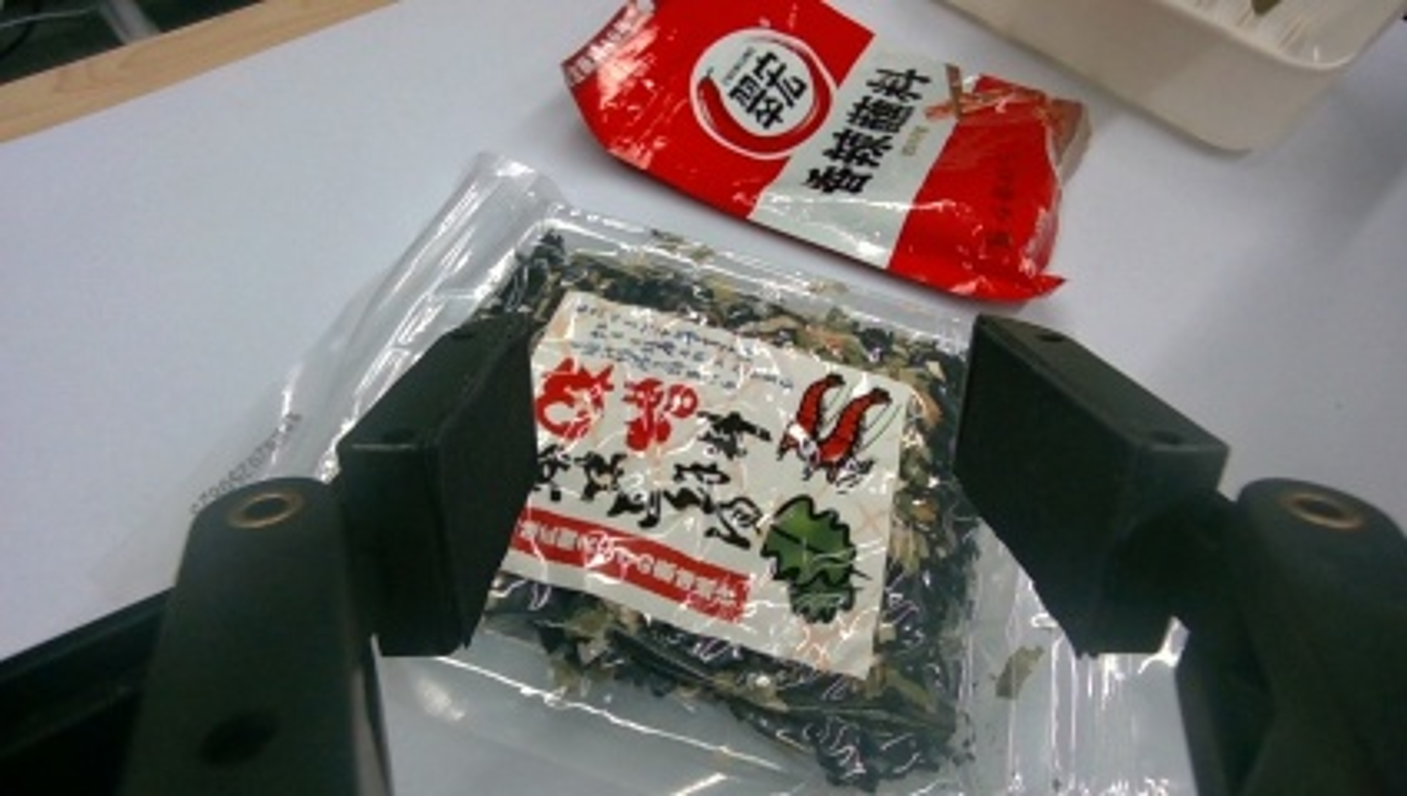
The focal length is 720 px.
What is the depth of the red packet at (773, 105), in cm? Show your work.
True size ≈ 20.4 cm
Edge pixels: (596, 40), (1056, 211)
Size in the image = √((1056 - 596)² + (211 - 40)²) = 491 px
Distance from the camera = focal length · true size / size in the image = 720 · 20.4 / 491 = 29.9 cm
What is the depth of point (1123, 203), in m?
0.317
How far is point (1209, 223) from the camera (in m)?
0.314
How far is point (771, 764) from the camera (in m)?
0.169
